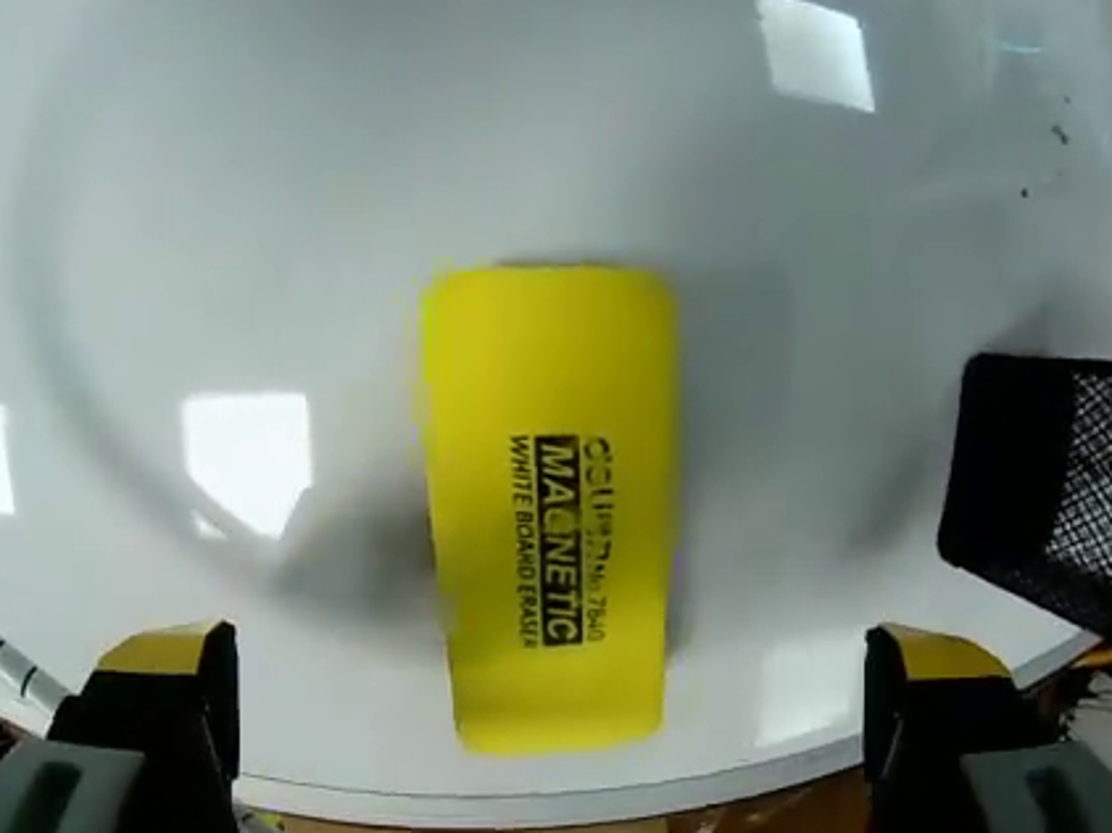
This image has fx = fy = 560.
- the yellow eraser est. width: 4.9 cm.
